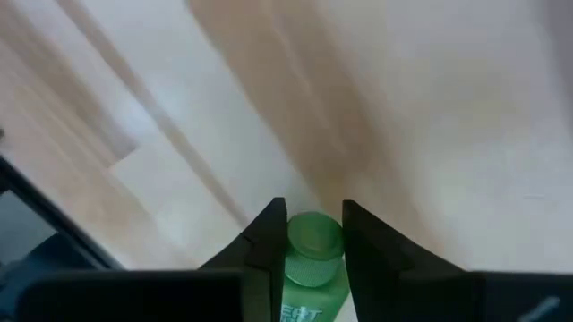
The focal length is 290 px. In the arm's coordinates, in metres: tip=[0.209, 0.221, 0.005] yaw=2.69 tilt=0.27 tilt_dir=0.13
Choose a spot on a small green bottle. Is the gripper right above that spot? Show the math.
Small green bottle: pixel (312, 259)
Where the gripper would land: (315, 211)
Gap right in the image ~ 0.002 m
Gap up in the image ~ -0.001 m
Image right, in the arm's axes = (cos(yaw), sin(yaw)) = (cos(2.69), sin(2.69)) = (-0.900, 0.436)
Image up, in the arm's axes = (-sin(yaw), cos(yaw)) = (-0.436, -0.900)
Move = gap right * image right + gap up * image up = 0.002 * (-0.900, 0.436) + (-0.001) * (-0.436, -0.900) = (-0.001, 0.002) m
New position = tip + move = (0.209, 0.221) + (-0.001, 0.002) = (0.208, 0.223) m
Length of the move = sqrt((-0.001)**2 + 0.002**2) = 0.002 m
Lined up (within 0.02 m)? 0.002 < 0.02, so yes
